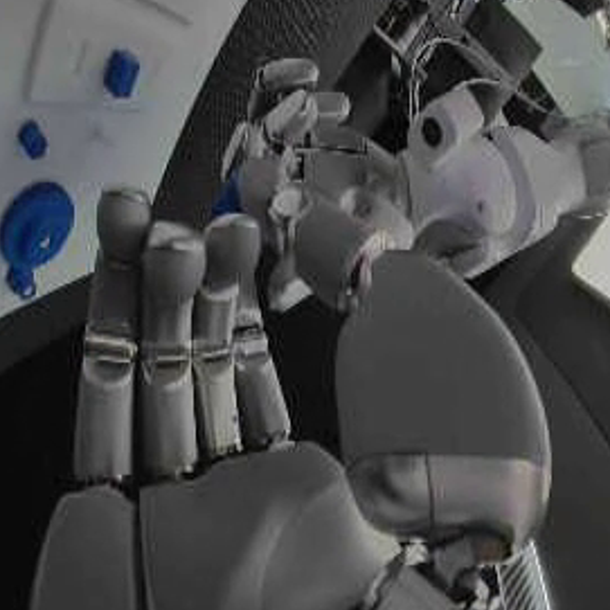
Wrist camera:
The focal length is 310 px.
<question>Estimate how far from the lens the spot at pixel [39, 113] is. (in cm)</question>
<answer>12 cm or so.</answer>
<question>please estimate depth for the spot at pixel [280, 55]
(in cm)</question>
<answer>Around 31 cm.</answer>
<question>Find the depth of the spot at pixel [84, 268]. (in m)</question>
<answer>Estimated at 0.25 m.</answer>
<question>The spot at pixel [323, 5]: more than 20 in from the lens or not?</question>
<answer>no</answer>
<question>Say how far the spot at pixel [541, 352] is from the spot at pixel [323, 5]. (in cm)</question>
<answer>Best guess: 196 cm.</answer>
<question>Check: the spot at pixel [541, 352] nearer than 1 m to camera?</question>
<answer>no</answer>
